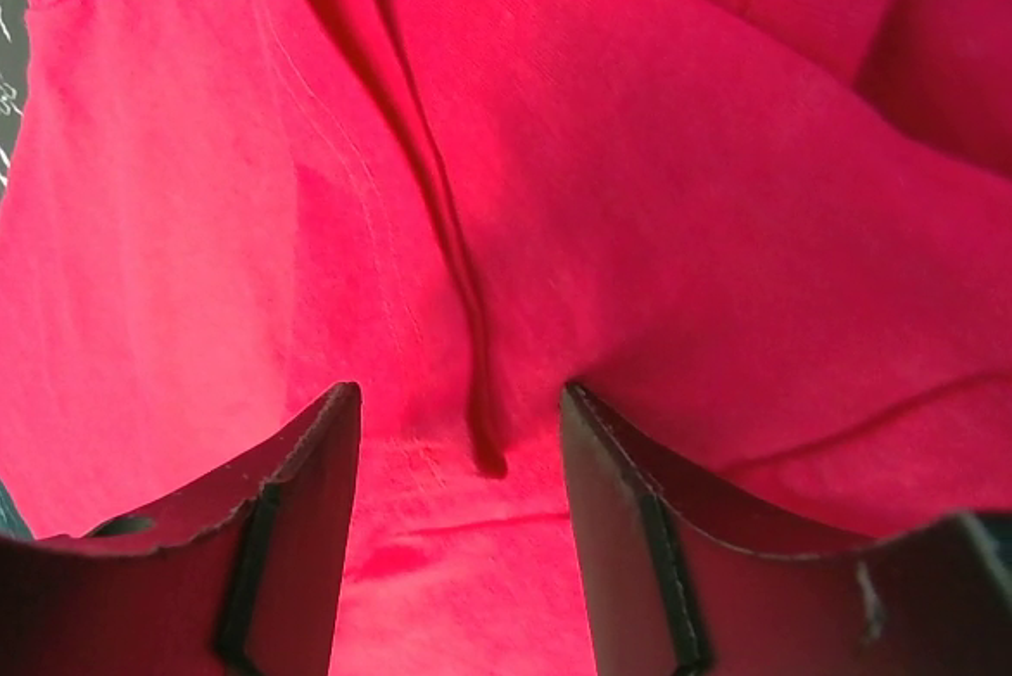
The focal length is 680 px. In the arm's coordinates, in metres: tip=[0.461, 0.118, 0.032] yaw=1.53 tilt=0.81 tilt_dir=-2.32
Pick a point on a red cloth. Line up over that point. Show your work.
Red cloth: at (456, 154)
Where the gripper would land: (487, 383)
Gap right in the picture ≈ -0.008 m
Gap up in the picture ≈ 0.052 m
Picture right, in the arm's axes = (cos(yaw), sin(yaw)) = (cos(1.53), sin(1.53)) = (0.041, 0.999)
Picture up, in the arm's axes = (-sin(yaw), cos(yaw)) = (-0.999, 0.041)
Move = gap right * picture right + gap up * picture up = -0.008 * (0.041, 0.999) + 0.052 * (-0.999, 0.041) = (-0.052, -0.006) m
Goal = tip + move = (0.461, 0.118) + (-0.052, -0.006) = (0.409, 0.112) m
Distance to move = sqrt((-0.052)^2 + (-0.006)^2) = 0.052 m
Lined up already (within 0.02 m)? 0.052 >= 0.02, so no
